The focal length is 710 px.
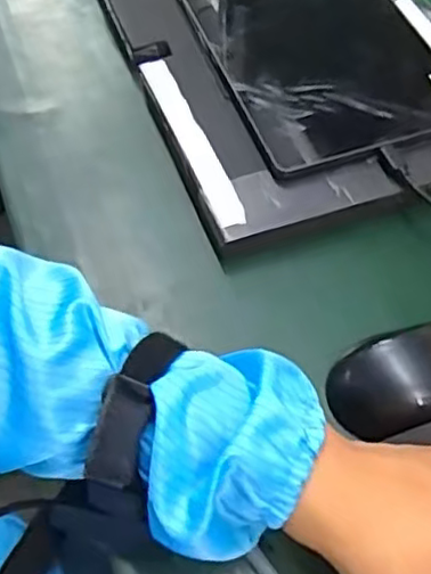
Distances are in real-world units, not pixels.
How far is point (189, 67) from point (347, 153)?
5.89 inches

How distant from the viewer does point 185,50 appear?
1.856ft

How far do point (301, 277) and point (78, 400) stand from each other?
8.92 inches

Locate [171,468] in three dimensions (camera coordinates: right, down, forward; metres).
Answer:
(-0.021, 0.084, 0.340)

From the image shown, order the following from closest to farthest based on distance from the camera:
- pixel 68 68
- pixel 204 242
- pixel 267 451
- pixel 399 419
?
pixel 267 451, pixel 399 419, pixel 204 242, pixel 68 68

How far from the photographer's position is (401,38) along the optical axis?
1.872 ft

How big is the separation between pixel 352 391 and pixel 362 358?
0.070 ft

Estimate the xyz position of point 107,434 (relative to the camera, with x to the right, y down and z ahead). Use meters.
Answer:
(-0.051, 0.069, 0.339)

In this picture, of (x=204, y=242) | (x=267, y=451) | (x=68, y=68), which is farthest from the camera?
(x=68, y=68)

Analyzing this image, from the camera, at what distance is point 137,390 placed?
1.135ft

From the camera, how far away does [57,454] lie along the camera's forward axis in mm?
348

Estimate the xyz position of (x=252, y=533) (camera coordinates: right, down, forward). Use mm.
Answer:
(18, 125, 377)

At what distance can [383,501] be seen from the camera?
1.135ft

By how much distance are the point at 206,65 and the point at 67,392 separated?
0.32 metres

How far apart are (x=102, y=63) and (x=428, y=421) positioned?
372 mm

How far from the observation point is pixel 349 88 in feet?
1.79

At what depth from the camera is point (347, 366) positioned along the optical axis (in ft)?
1.50

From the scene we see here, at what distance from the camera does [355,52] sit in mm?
565

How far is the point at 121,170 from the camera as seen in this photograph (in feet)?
1.75

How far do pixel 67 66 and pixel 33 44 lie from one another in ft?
0.16

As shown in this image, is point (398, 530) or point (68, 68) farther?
point (68, 68)

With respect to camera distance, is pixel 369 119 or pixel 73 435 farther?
pixel 369 119

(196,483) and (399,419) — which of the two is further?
(399,419)
